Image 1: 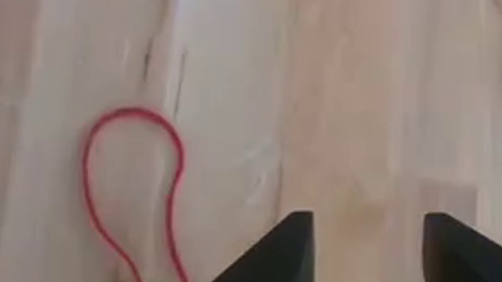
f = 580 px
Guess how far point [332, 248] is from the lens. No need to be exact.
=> About 221 mm.
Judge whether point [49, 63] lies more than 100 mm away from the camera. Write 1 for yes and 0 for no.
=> 1
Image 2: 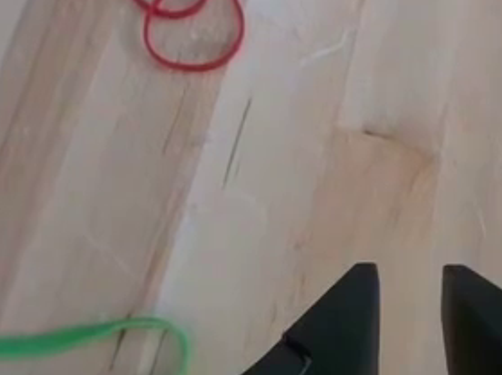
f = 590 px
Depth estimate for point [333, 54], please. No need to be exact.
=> About 236 mm.
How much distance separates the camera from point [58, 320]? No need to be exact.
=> About 200 mm.
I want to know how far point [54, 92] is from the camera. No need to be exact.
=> About 223 mm.
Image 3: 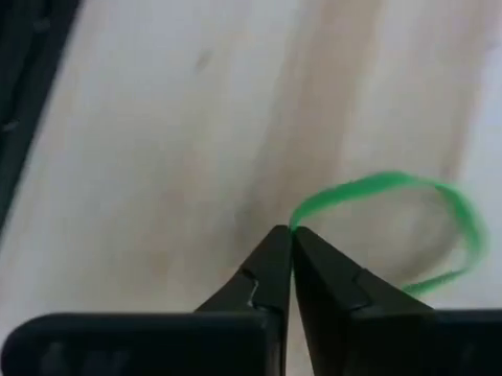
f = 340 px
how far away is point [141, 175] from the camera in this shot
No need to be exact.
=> About 113 mm.
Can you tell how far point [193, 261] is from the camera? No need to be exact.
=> About 114 mm.
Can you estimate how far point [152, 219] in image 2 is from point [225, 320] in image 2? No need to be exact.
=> About 43 mm.
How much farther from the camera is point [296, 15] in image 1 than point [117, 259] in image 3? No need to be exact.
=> 119 mm.
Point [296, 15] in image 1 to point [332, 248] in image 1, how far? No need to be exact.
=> About 92 mm.
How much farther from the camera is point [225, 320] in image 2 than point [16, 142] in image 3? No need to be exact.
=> 92 mm.
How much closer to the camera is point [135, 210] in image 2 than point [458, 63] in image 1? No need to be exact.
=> 36 mm.
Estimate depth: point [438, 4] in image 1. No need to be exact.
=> About 250 mm.
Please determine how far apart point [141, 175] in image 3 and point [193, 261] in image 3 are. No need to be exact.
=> About 33 mm.
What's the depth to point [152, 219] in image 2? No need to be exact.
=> About 212 mm.
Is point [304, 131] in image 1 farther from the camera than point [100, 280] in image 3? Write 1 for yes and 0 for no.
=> 1
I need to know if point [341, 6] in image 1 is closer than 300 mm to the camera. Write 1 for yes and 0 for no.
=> 1
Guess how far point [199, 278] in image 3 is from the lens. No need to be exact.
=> About 114 mm.
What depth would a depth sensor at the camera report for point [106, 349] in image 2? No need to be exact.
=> About 198 mm.
